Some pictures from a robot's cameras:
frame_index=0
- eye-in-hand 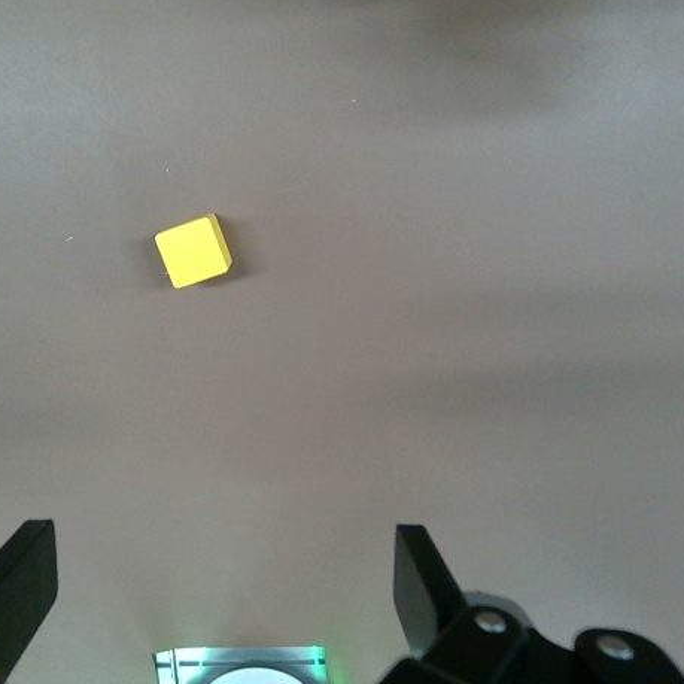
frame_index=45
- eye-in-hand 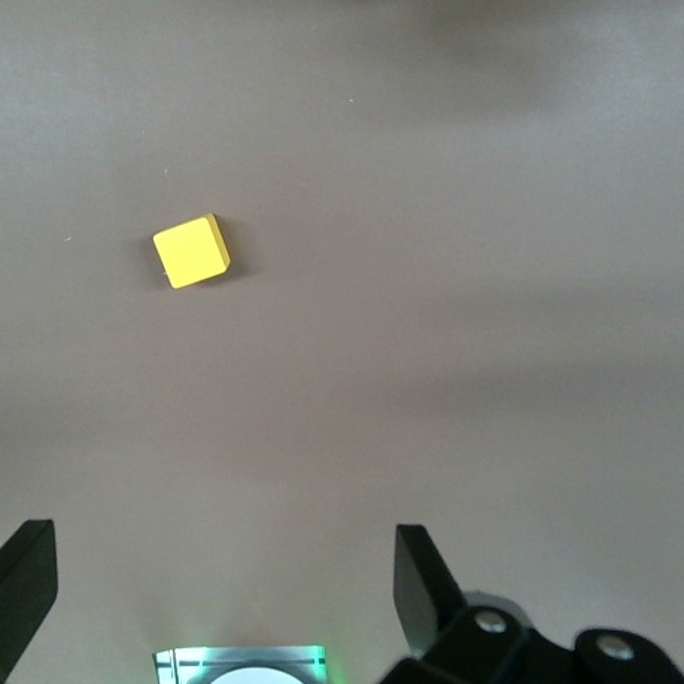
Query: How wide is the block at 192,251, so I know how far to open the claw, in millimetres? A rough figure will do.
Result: 57
